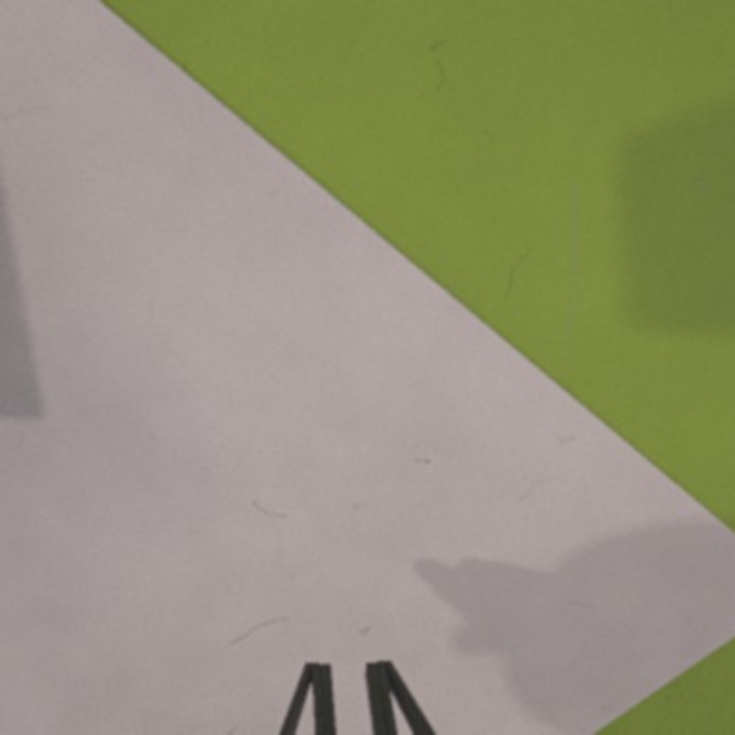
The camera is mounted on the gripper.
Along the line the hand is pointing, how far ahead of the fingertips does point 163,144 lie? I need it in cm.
~4.6 centimeters
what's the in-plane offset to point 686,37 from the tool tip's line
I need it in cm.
6.5 centimeters right, then 11.1 centimeters up
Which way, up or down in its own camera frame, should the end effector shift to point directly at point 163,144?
up
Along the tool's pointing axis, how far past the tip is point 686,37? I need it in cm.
~4.7 centimeters
